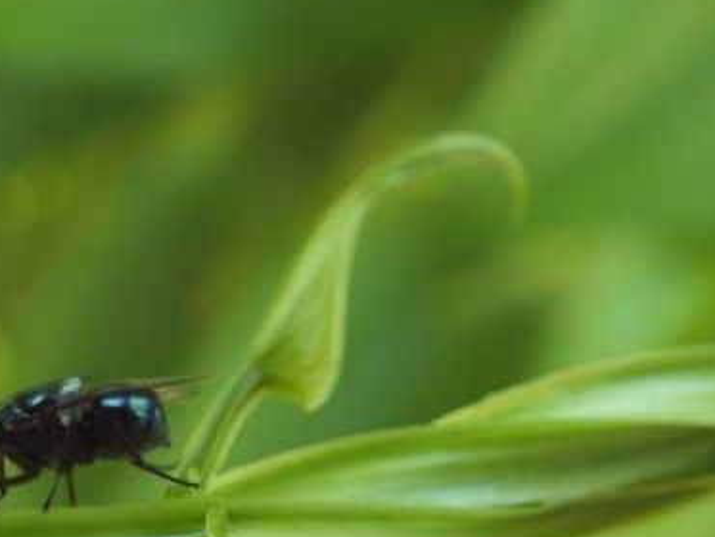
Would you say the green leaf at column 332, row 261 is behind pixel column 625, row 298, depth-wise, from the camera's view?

no

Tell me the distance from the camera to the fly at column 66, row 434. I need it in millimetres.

The fly at column 66, row 434 lies at roughly 103 mm from the camera.

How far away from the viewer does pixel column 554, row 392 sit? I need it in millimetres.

The camera sees pixel column 554, row 392 at a depth of 84 mm.

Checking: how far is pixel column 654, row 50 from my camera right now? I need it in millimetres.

Relative to the camera, pixel column 654, row 50 sits at a depth of 117 mm.

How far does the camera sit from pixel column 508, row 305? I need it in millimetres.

Judging by eye, pixel column 508, row 305 is 131 mm from the camera.

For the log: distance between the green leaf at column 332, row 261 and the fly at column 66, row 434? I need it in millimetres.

Taking depth into account, the green leaf at column 332, row 261 and the fly at column 66, row 434 are 19 mm apart.

